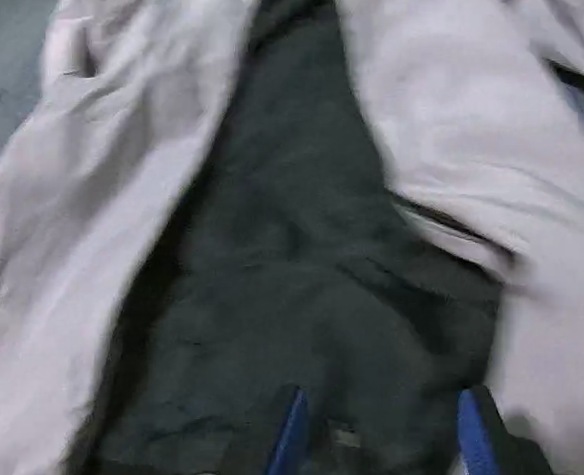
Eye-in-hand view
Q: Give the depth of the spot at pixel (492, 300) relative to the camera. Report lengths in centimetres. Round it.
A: I'd estimate 19 centimetres.
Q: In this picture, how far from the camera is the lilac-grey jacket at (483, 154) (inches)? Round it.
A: About 8 inches from the camera.
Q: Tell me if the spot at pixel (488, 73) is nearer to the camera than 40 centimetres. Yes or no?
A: Yes.
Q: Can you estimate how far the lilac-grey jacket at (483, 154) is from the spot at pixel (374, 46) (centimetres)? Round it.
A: About 11 centimetres.
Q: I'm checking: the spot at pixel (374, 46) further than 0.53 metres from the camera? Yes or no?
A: No.
